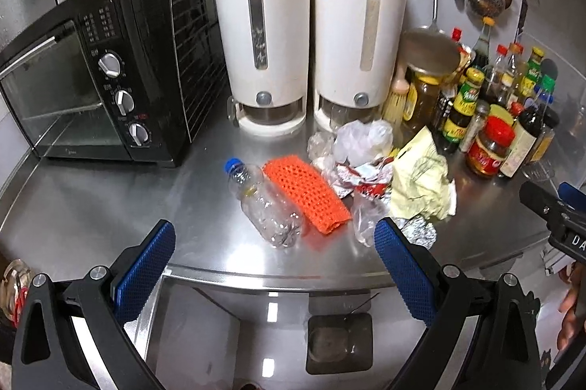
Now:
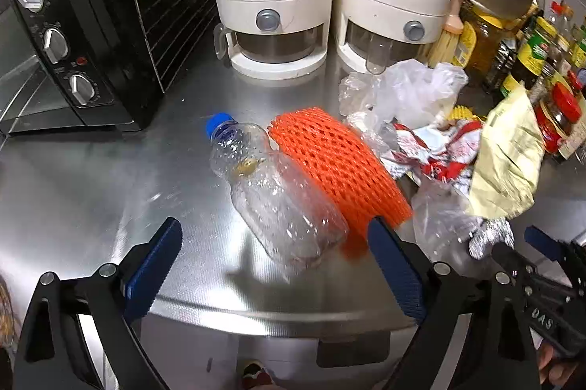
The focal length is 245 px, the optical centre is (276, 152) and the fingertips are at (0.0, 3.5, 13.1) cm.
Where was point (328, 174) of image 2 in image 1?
[296, 192]
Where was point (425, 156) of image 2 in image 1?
[356, 181]
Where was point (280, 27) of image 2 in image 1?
[271, 103]
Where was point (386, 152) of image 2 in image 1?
[335, 181]
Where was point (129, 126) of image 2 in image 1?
[168, 163]
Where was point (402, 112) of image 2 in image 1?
[349, 156]
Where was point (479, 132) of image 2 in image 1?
[391, 163]
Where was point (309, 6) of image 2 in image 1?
[292, 86]
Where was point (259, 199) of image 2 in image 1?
[257, 208]
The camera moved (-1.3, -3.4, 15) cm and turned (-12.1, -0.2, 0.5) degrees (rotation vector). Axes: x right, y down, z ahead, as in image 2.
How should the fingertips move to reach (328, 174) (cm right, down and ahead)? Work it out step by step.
Match in image 1: (296, 192)
Lens distortion: small
Without the rotation = (296, 192) rotated by (12.1, 0.2, -0.5) degrees = (297, 140)
Shift in y = 140 - 174 = -34 px
Pixels from centre = 140 - 152 = -12 px
Depth = (focal length · move down - pixels from centre · move ahead) / shift = (245 · (-3.4) - (-12) · 15) / (-34) = (-833 - (-180)) / (-34) = -653 / (-34) = 19.2 cm
Right of the camera = (x - centre x) · depth / focal length = (328 - 276) · 19.2 / 245 = 4.1 cm
Down from the camera = (y - centre y) · depth / focal length = (174 - 152) · 19.2 / 245 = 1.7 cm
From the fingertips = (right, down, depth) - fingertips = (4.1, 1.7, 19.2) - (0.0, 3.5, 13.1) = (4.1, -1.8, 6.1) cm
Between the fingers? no
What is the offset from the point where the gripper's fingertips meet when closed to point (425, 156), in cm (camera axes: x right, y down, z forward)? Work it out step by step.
Match in image 1: (356, 181)
Lens distortion: too large to triangulate
Estimated depth ≈ 18.1 cm
Right of the camera ≈ 12.7 cm
Down from the camera ≈ 0.4 cm
From the fingertips = (right, down, depth) - fingertips = (12.7, 0.4, 18.1) - (0.0, 3.5, 13.1) = (12.7, -3.1, 5.0) cm
Between the fingers? no
